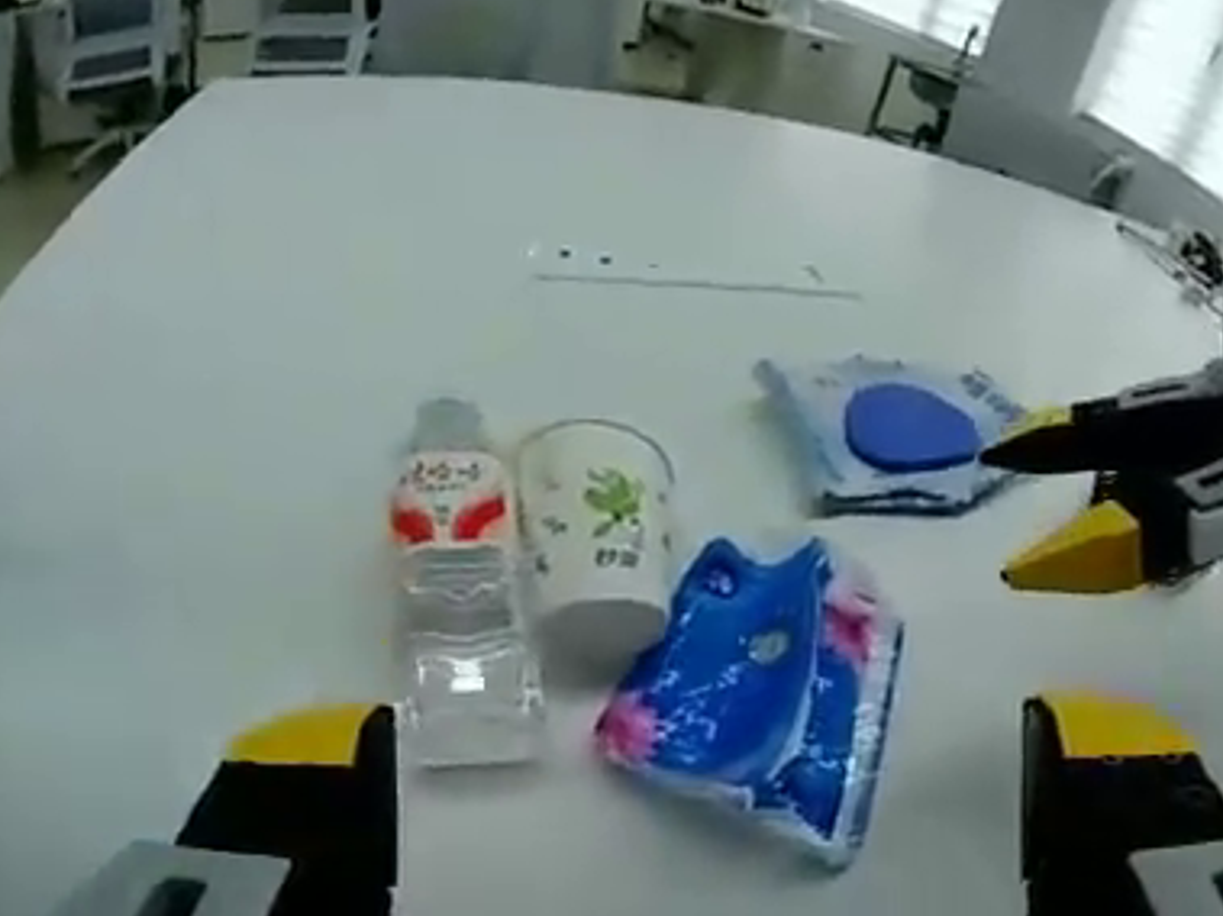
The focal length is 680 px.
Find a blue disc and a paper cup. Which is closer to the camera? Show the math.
Blue disc: pixel (889, 433), depth ≈ 42.7 cm
Paper cup: pixel (598, 540), depth ≈ 24.8 cm
Compare the depths: 24.8 < 42.7
Answer: paper cup
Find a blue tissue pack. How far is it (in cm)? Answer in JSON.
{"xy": [756, 691], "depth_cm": 26.1}
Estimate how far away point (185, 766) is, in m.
0.171
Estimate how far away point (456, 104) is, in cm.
78.1
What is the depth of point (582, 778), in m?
0.226
